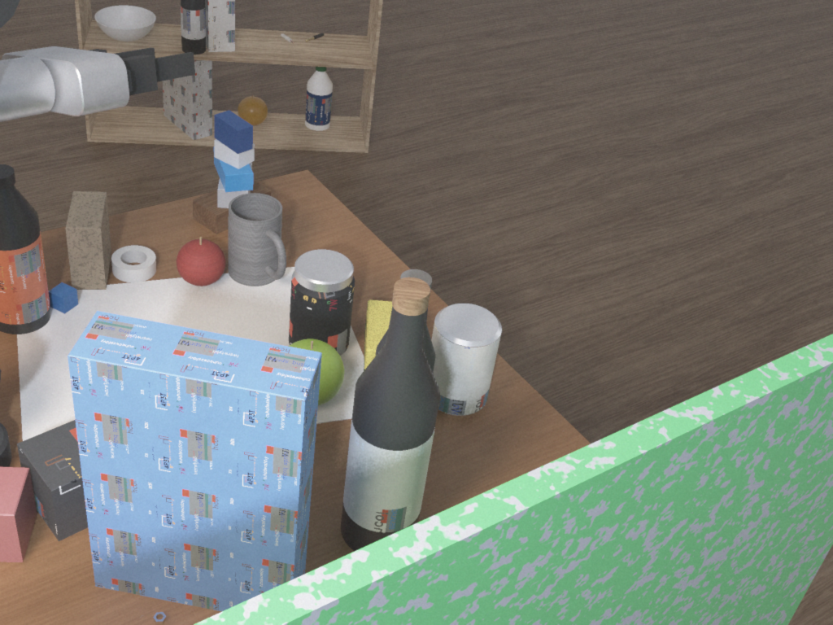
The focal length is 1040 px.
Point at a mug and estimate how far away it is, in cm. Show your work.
Location: (255, 240)
Edge pixels: (257, 193), (257, 286)
Apparent size = 286 − 193 = 93 px
Physical size ≈ 11.7 cm
Distance from the camera = focal length × physical size ÷ apparent size = 1040 × 11.7 ÷ 93 = 130.8 cm
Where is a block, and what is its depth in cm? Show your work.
Location: (233, 132)
Edge pixels: (214, 119), (252, 144)
Apparent size = √((252 − 214)² + (144 − 119)²) = 45 px
Physical size ≈ 6.0 cm
Distance from the camera = focal length × physical size ÷ apparent size = 1040 × 6.0 ÷ 45 = 138.7 cm
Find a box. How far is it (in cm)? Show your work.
Location: (89, 240)
Edge pixels: (84, 191), (92, 288)
Apparent size = √((92 − 84)² + (288 − 191)²) = 97 px
Physical size ≈ 11.9 cm
Distance from the camera = focal length × physical size ÷ apparent size = 1040 × 11.9 ÷ 97 = 127.6 cm
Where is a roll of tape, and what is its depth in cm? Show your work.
Location: (133, 256)
Edge pixels: (112, 264), (155, 264)
Apparent size = 155 − 112 = 43 px
Physical size ≈ 5.2 cm
Distance from the camera = focal length × physical size ÷ apparent size = 1040 × 5.2 ÷ 43 = 125.8 cm
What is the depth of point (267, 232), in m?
1.28
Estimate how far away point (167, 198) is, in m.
2.54
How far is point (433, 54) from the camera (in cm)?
337.0
